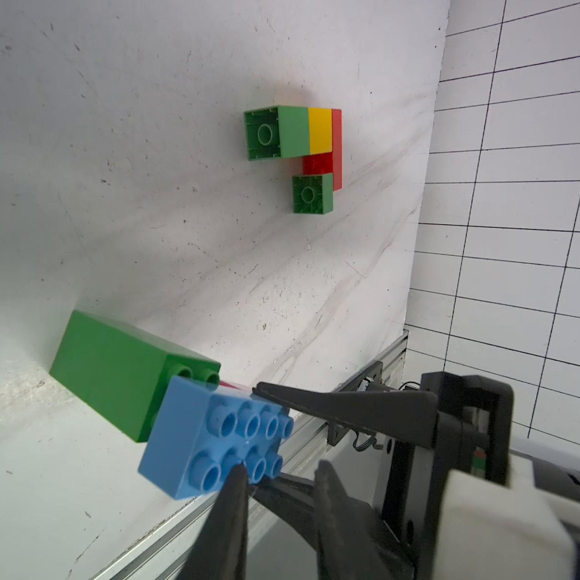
Estimate the straight-line distance from the gripper tips to the green cube near (312,188). Roughly is fine.
0.24m.

What lateral and vertical jog brings the TCP onto the line toward the blue brick near (215,429)? Roughly is fine.
Left by 0.02m and up by 0.00m.

